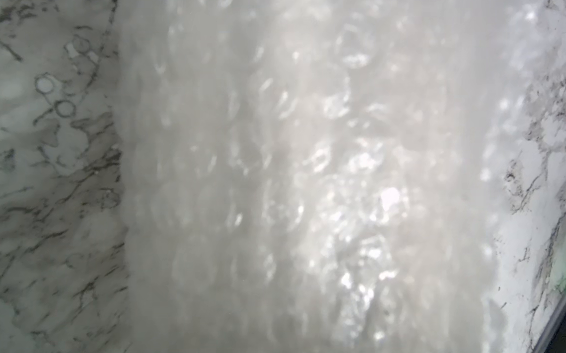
Input: Looking at this photo, what's the depth of the spot at (x=553, y=107)?
Output: Approx. 25.1cm.
Input: I'd like to know the distance between the spot at (x=553, y=107) and the spot at (x=29, y=216).
Output: Approx. 32.5cm.
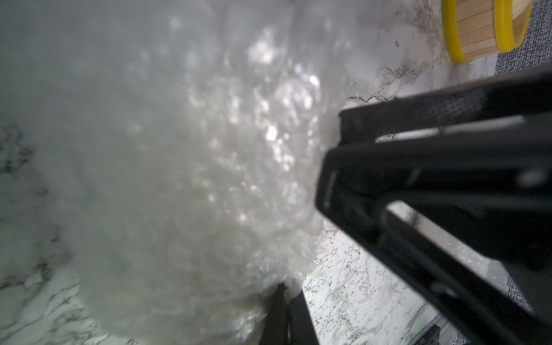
Input: Looking at this photo, what's the depth of the spot at (x=52, y=278)?
Output: Approx. 9.0cm.
Input: I'd like to know the distance between the spot at (x=338, y=312) and the spot at (x=68, y=243).
Output: Approx. 23.0cm.
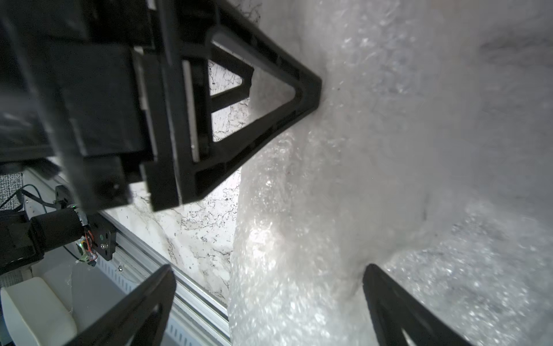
Input: Looking at this photo, what's the depth of the spot at (x=188, y=246)?
Output: Approx. 28.0cm.
Input: I'd like to know the distance between the spot at (x=214, y=290) and the spot at (x=188, y=246).
Output: Approx. 6.8cm.
